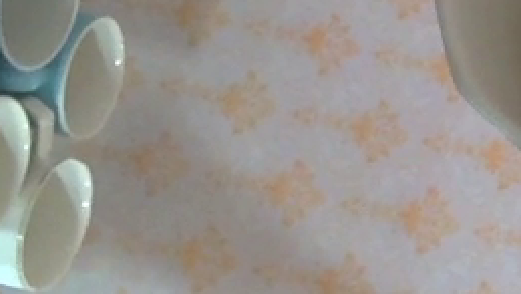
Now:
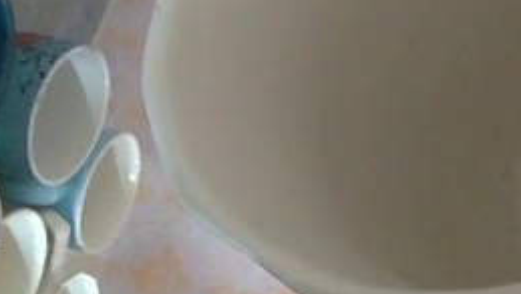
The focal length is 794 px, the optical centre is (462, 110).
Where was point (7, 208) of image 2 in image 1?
out of view
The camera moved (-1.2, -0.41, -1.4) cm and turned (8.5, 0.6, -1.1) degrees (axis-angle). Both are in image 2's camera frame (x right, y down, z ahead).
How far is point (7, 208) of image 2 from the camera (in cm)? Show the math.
In image 1: out of view, so can't triangulate
Estimated depth ≈ 42.7 cm
